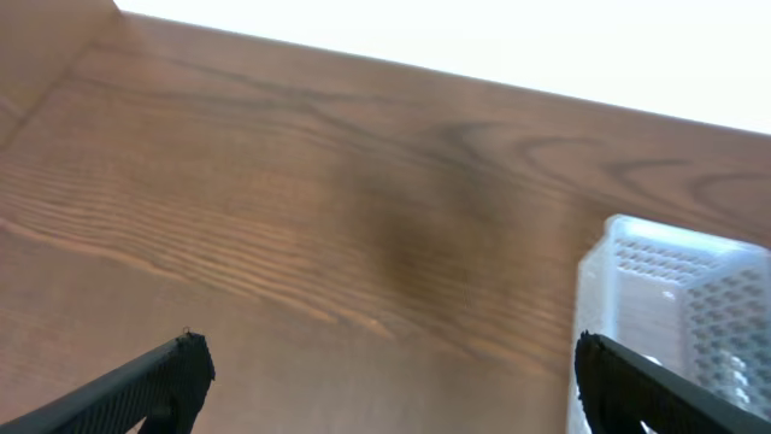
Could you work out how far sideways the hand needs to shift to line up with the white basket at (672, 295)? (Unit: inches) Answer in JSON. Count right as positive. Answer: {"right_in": 11.3}
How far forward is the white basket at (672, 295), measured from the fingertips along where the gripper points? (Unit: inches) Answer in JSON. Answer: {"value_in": 9.8}
